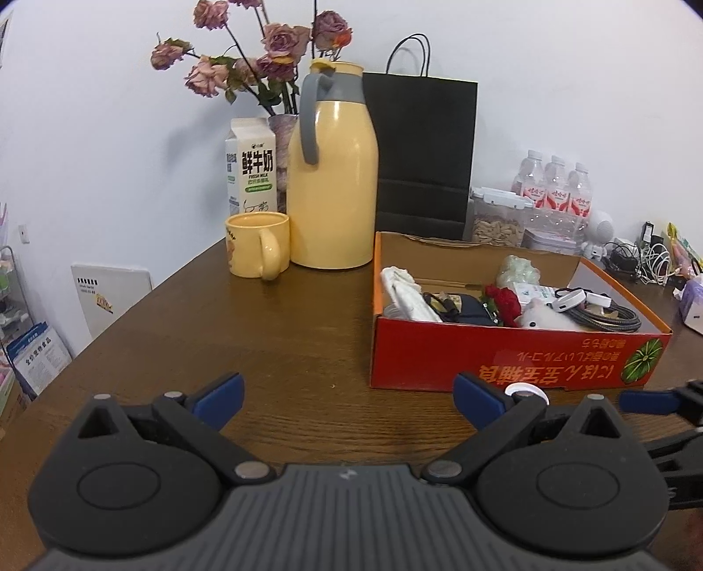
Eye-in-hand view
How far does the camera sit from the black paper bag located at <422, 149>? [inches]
The depth is 21.1 inches.
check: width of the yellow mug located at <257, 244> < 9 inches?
Yes
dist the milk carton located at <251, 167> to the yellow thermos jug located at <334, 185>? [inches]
About 7.0 inches, straight-line.
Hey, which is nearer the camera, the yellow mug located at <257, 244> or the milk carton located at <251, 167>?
The yellow mug is closest.
